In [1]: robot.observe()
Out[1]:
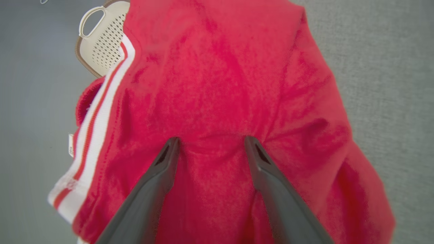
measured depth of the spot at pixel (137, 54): 13.7 centimetres
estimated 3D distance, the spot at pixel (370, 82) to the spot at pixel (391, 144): 4.5 centimetres
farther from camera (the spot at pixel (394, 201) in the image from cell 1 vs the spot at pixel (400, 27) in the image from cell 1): the spot at pixel (400, 27) in the image from cell 1
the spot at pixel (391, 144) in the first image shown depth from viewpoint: 10.5 centimetres
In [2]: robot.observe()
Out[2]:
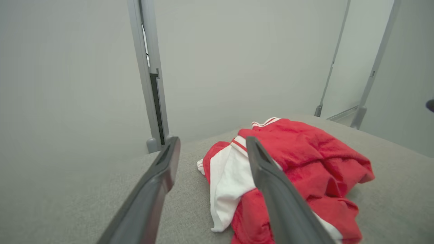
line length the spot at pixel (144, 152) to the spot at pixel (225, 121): 39.1 centimetres
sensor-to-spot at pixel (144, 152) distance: 67.4 centimetres
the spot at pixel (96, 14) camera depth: 43.7 centimetres
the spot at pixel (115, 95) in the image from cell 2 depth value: 54.5 centimetres
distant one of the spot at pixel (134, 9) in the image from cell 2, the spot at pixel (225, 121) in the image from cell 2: the spot at pixel (225, 121) in the image from cell 2
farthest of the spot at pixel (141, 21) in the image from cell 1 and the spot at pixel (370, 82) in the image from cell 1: the spot at pixel (141, 21) in the image from cell 1
